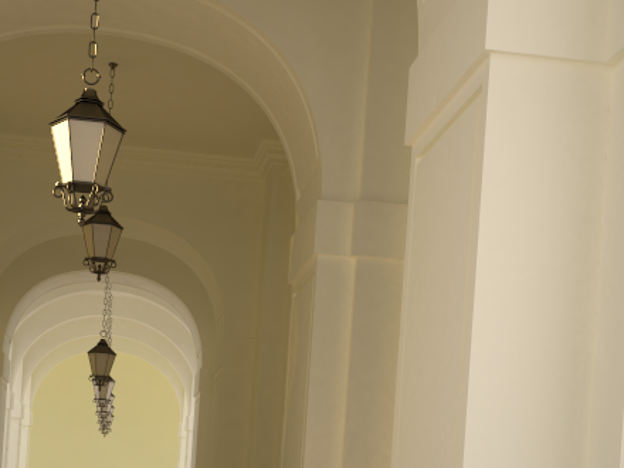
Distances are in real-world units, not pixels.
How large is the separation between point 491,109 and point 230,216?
13.2 metres

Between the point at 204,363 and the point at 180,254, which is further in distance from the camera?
the point at 204,363

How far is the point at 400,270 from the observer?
32.8ft

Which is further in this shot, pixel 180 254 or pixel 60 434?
pixel 60 434

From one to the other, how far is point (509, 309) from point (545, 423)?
1.69 ft

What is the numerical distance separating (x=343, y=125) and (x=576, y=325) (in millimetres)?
5009

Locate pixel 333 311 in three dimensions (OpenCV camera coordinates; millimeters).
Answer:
(175, 608, 9957)

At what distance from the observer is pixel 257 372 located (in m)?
17.6

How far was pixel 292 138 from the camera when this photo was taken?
36.7 ft

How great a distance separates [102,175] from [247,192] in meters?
10.6

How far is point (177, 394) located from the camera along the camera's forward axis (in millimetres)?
39080

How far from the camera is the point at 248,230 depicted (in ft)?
61.4

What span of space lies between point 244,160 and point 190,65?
3720mm

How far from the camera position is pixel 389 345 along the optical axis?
32.4 ft

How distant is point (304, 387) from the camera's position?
10.0 m

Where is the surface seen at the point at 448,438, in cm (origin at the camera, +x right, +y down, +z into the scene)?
(62, 91, 558)

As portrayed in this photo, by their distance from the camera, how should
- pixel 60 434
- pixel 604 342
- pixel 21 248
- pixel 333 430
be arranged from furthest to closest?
pixel 60 434
pixel 21 248
pixel 333 430
pixel 604 342

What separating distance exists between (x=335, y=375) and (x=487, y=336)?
4514mm

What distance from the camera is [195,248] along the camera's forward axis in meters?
18.5

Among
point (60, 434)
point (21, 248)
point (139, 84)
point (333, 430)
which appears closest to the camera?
point (333, 430)

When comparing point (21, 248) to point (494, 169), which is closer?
point (494, 169)

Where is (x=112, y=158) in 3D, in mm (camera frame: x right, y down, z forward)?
(-1299, -480, 8324)

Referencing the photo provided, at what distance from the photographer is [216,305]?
19288 millimetres
